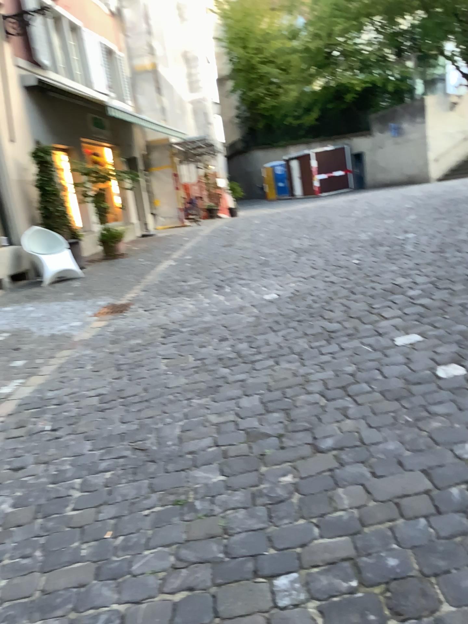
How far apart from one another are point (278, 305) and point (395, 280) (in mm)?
1034

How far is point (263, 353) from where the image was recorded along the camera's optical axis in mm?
3492

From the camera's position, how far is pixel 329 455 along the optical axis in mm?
2186

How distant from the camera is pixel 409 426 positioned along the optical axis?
89.2 inches

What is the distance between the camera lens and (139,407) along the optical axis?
10.1 feet

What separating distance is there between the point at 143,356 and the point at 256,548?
7.77 ft

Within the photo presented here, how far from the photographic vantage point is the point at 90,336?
4.77 meters

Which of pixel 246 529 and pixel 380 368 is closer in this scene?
pixel 246 529

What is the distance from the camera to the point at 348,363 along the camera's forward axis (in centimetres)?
306

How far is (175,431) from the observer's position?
2699 millimetres

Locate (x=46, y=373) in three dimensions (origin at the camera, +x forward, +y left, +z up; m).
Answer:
(4.03, 1.45, -0.53)

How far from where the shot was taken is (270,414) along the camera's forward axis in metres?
2.66

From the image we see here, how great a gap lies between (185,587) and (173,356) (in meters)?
2.25

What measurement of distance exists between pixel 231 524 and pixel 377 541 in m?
0.54

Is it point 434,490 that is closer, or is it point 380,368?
point 434,490

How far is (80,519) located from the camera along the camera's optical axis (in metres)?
2.15

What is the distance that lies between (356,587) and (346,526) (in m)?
0.25

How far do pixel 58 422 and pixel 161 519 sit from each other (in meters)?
1.35

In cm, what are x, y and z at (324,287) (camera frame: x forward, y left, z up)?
(479, -85, 16)

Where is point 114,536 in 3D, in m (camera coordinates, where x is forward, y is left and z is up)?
(1.99, 0.46, -0.89)
